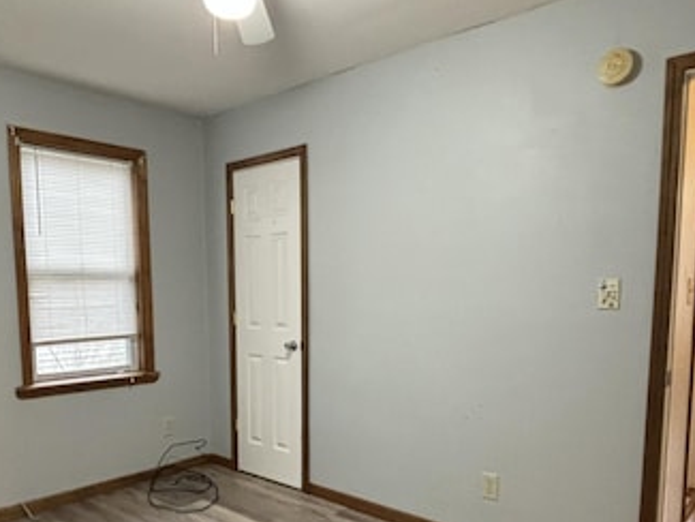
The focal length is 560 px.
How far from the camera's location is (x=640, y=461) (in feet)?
7.20

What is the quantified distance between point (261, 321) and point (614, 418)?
2.15 m

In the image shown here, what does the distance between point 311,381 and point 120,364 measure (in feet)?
4.18

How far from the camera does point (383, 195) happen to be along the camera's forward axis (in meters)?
3.03

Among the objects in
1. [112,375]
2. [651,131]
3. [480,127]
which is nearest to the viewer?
[651,131]

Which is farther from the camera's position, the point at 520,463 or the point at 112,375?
the point at 112,375

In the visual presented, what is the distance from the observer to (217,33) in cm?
270

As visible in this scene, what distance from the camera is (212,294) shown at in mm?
3939

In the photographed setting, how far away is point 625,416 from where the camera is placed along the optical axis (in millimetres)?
2248

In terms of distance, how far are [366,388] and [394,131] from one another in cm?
136

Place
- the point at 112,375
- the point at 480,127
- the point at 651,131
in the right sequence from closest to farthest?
the point at 651,131 → the point at 480,127 → the point at 112,375

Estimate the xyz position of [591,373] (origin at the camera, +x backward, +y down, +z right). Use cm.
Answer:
(-235, 49, 101)

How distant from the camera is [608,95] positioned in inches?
94.9

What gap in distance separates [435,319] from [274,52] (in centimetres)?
154

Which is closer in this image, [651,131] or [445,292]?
[651,131]

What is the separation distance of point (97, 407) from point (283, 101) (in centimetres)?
219

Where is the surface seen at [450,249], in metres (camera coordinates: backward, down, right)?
(-2.78, -0.03, 0.49)

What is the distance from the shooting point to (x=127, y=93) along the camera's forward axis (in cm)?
348

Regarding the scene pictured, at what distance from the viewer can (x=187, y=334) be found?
12.5ft

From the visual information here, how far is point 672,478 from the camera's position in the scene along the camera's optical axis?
8.64 ft

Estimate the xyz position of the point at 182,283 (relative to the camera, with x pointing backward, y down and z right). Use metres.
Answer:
(-3.81, 0.18, -1.15)

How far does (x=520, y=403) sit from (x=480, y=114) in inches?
52.4

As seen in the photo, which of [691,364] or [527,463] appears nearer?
[527,463]
